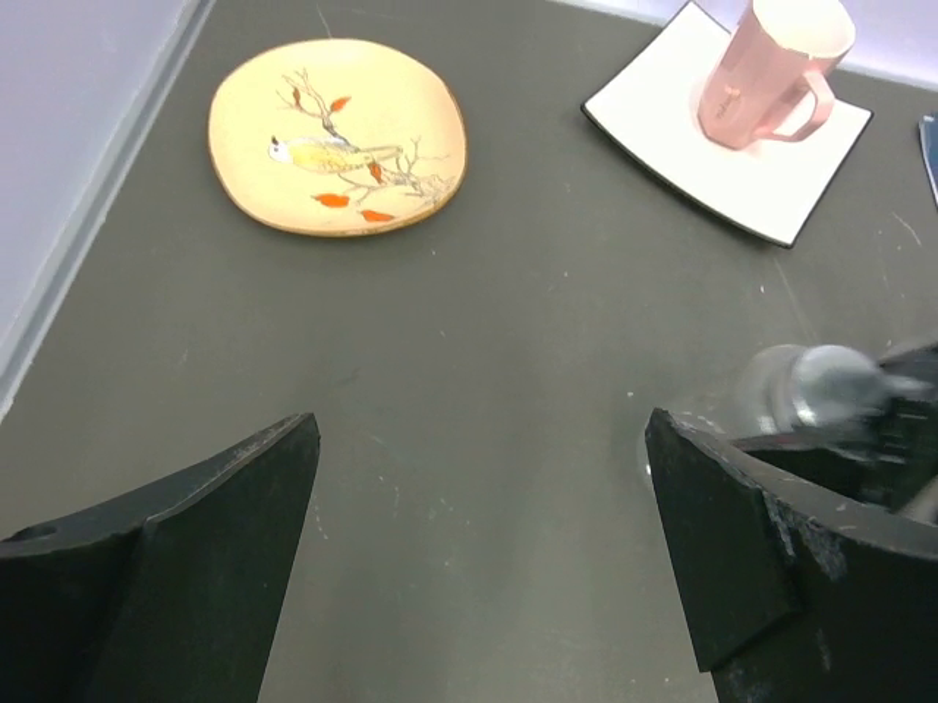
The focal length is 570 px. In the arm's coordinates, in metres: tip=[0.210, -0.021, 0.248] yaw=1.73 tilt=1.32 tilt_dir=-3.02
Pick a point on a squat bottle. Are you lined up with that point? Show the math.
Squat bottle: at (792, 393)
Where the gripper would land if lowered straight down: (426, 542)
Error right in the image ≈ 0.146 m
Error up in the image ≈ 0.044 m
Image right, in the arm's axes = (cos(yaw), sin(yaw)) = (cos(1.73), sin(1.73)) = (-0.159, 0.987)
Image up, in the arm's axes = (-sin(yaw), cos(yaw)) = (-0.987, -0.159)
Move = error right × image right + error up × image up = 0.146 × (-0.159, 0.987) + 0.044 × (-0.987, -0.159) = (-0.067, 0.137) m
New position = tip + move = (0.210, -0.021) + (-0.067, 0.137) = (0.143, 0.116) m
Distance to move = √((-0.067)² + 0.137²) = 0.153 m
Lined up (within 0.02 m)? 0.153 ≥ 0.02, so no
